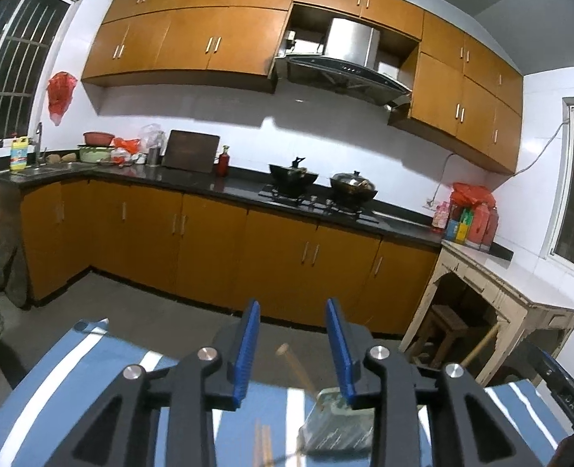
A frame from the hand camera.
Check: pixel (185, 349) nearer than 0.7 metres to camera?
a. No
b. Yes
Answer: a
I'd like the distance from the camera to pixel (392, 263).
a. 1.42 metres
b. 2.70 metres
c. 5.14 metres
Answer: a
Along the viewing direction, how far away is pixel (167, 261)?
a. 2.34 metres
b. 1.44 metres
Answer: b
